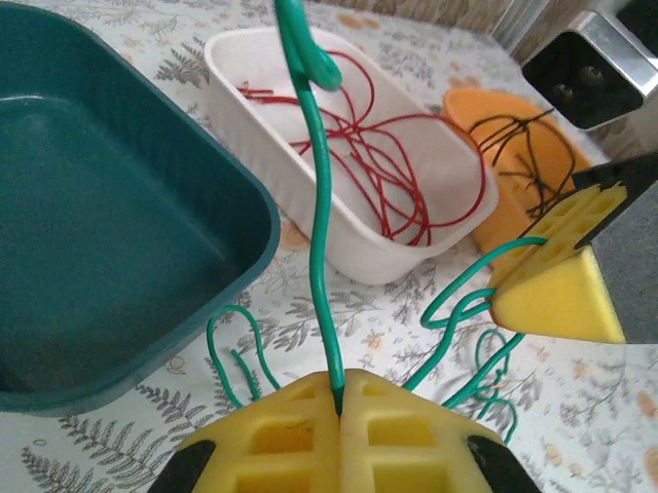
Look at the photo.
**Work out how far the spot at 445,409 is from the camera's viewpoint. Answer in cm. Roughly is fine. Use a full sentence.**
From where the picture was taken, the spot at 445,409 is about 7 centimeters away.

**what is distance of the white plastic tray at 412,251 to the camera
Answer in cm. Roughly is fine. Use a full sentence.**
The camera's distance to the white plastic tray at 412,251 comes out to 25 centimeters.

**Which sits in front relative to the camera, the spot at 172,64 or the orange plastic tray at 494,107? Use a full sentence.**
Of the spot at 172,64 and the orange plastic tray at 494,107, the shallower in depth is the spot at 172,64.

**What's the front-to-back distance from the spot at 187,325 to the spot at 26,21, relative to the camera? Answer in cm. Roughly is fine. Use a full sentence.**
The extra depth of the spot at 26,21 over the spot at 187,325 is 8 centimeters.

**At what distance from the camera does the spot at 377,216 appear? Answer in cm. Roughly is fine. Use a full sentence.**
The distance from the camera to the spot at 377,216 is 35 centimeters.

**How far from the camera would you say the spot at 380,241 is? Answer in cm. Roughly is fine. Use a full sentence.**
Measured from the camera, the spot at 380,241 is 24 centimeters away.

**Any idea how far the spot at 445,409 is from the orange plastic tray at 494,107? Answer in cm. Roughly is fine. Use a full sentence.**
The 3D distance between the spot at 445,409 and the orange plastic tray at 494,107 comes to 48 centimeters.

